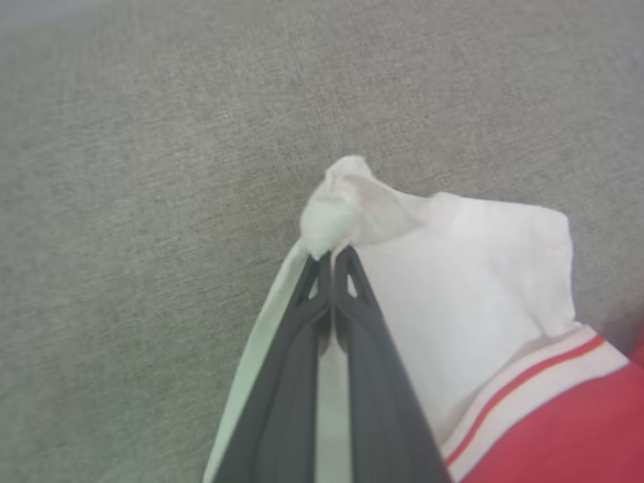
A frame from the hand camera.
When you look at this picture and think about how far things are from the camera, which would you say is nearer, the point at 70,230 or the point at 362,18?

the point at 70,230

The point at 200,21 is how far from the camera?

6.4 inches

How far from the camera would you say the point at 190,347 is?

5.2 inches

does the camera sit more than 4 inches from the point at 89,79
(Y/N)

Y

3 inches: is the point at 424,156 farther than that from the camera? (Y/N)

Y

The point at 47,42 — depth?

6.3 inches

